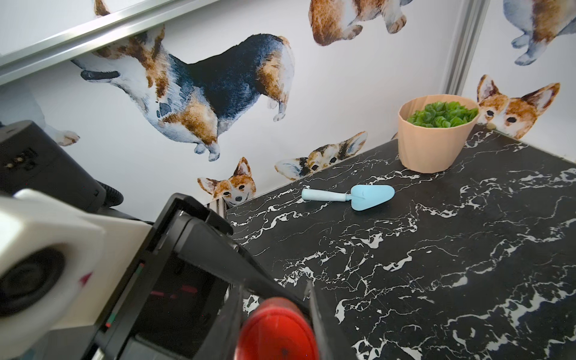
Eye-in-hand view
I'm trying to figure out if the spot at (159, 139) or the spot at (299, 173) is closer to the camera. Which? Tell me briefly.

The spot at (159, 139) is the nearer one.

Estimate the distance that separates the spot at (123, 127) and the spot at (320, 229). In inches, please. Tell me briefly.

Approximately 18.3 inches.

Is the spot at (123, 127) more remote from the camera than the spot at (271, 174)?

nope

